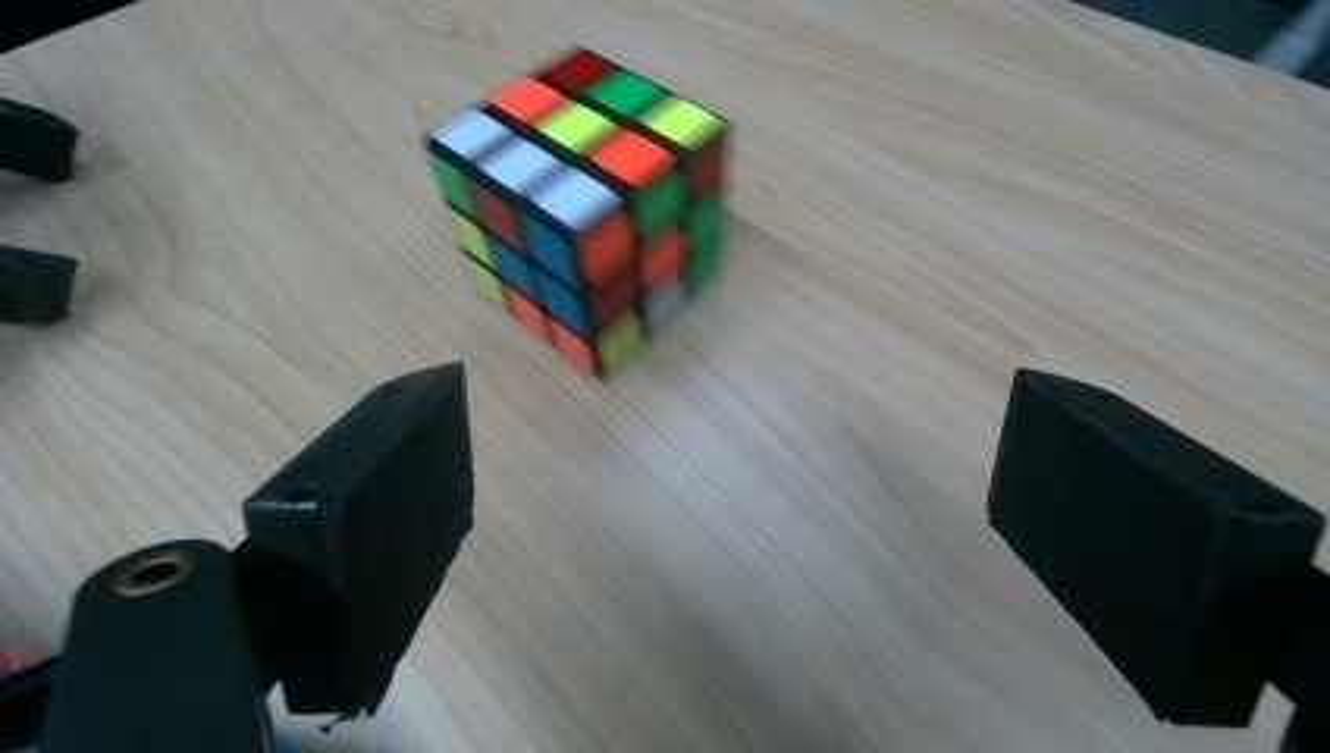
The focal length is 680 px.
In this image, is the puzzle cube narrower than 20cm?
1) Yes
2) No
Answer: 1
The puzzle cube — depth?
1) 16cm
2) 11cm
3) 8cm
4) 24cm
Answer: 1
